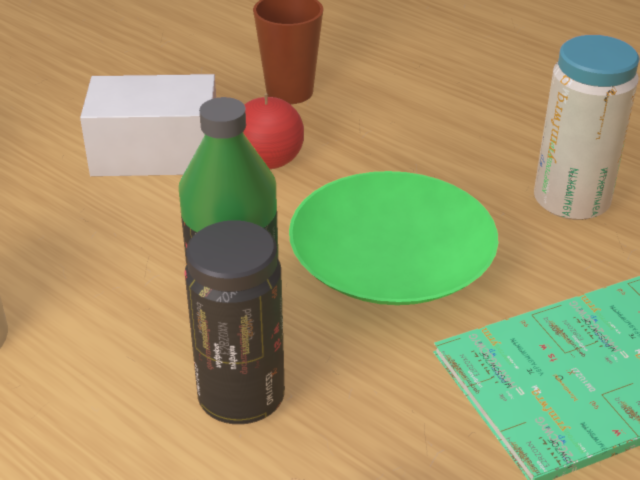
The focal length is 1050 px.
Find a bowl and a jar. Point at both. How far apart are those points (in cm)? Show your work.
Bowl: at (393, 237), depth: about 89.1 cm
Jar: at (586, 126), depth: about 85.0 cm
Gap across the image: about 17.8 cm
Depth gap = 89.1 - 85.0 = 4.1 cm
Total distance = sqrt(gap across the image^2 + depth gap^2) = sqrt(17.8^2 + 4.1^2) = 18.3 cm
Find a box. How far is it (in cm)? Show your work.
Pixel: (143, 123)
Edges: (147, 75), (149, 174)
Apparent size = sqrt((149 - 147)^2 + (174 - 75)^2) = 99 px
Actual size: about 9.4 cm
Distance = focal length * actual size / apparent size = 1050 * 9.4 / 99 = 99.7 cm
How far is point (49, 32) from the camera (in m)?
1.184
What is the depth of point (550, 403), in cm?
73.7
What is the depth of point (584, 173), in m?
0.879
